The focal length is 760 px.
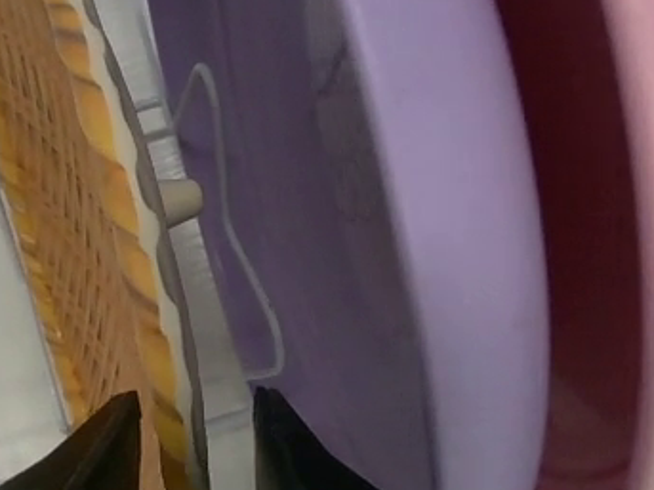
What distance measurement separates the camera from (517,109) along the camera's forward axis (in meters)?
0.085

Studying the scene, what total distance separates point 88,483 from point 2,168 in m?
0.168

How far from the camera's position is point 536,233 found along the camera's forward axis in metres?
0.086

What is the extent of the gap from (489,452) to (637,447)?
0.020 m

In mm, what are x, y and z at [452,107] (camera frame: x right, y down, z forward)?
(12, -13, 79)

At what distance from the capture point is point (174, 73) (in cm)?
23.6

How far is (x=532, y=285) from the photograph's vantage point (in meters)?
0.086

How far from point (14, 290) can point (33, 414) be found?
4.6 centimetres

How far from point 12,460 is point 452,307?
226mm

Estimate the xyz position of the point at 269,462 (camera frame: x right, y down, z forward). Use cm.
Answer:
(-0.8, 3.2, 10.8)

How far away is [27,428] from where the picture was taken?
0.256 metres

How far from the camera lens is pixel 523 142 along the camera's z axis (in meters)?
0.085

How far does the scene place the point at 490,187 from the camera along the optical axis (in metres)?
0.081

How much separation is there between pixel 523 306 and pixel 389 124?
0.083 ft

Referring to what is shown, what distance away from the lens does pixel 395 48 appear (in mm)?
77

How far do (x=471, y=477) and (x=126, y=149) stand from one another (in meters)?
0.058

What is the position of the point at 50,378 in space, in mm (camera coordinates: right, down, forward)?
(-100, 48, 260)

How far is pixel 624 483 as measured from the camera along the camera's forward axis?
3.89 inches
